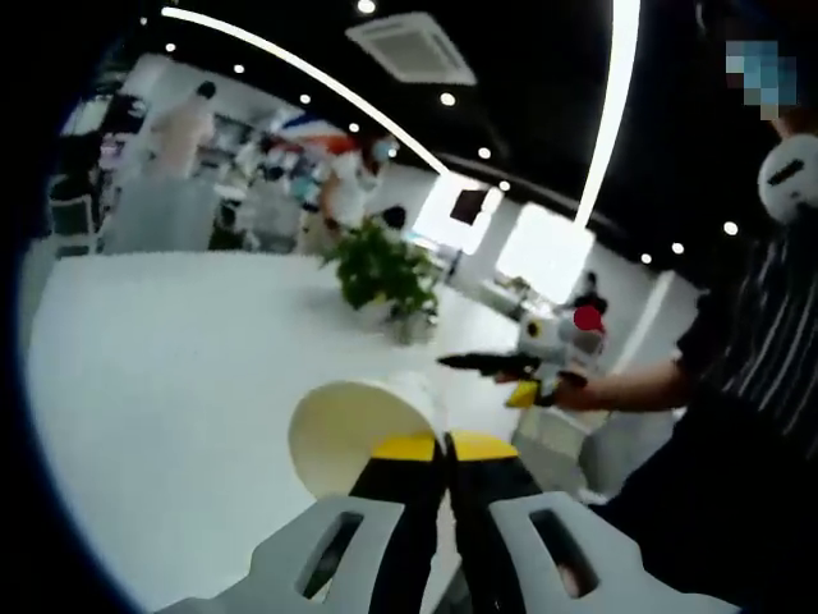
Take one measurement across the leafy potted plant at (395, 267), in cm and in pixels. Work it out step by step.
Actual size ~ 22.0 cm
Endpoints: (371, 303), (411, 246)
Apparent size = sqrt((411 - 371)**2 + (303 - 246)**2) = 70 px
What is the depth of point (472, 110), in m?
2.761
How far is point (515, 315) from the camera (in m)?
3.051
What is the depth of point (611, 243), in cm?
429.2
